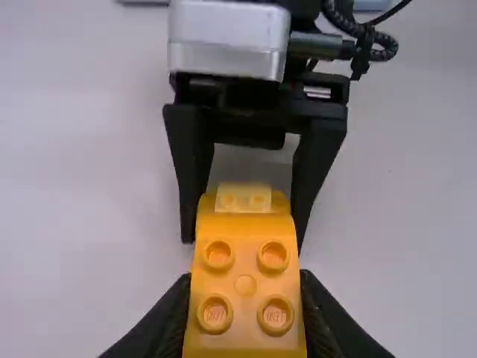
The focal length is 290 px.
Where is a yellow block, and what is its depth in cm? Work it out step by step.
Location: (246, 300)
Opposite edges: (191, 271), (298, 271)
Apparent span = 298 - 191 = 107 px
Physical span ≈ 3.2 cm
Depth = focal length * physical span / apparent span = 290 * 3.2 / 107 = 8.7 cm
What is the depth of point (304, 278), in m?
0.09
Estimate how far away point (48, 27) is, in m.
0.36
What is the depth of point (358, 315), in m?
0.17
